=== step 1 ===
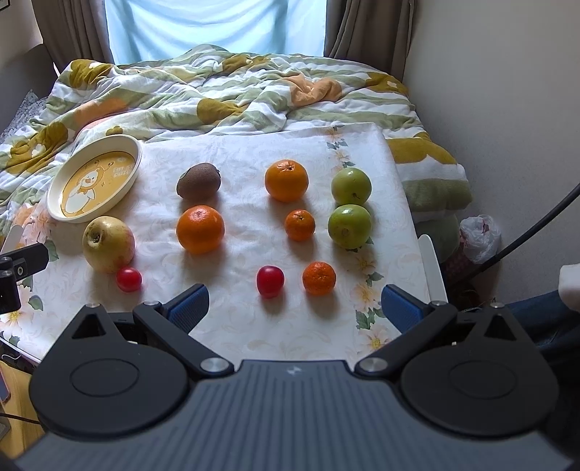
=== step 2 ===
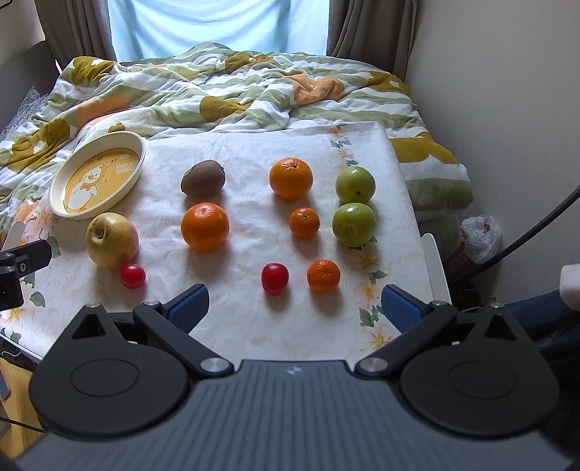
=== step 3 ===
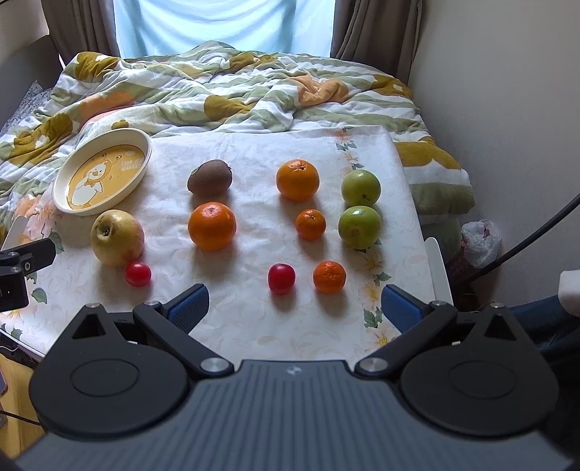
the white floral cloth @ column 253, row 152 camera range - 419 mm
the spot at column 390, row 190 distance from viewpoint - 380 mm
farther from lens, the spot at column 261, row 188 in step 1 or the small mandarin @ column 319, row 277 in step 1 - the spot at column 261, row 188 in step 1
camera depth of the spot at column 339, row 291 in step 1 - 290 mm
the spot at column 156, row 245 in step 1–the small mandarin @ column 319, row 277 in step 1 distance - 205 mm
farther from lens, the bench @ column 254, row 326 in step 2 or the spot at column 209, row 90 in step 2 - the spot at column 209, row 90 in step 2
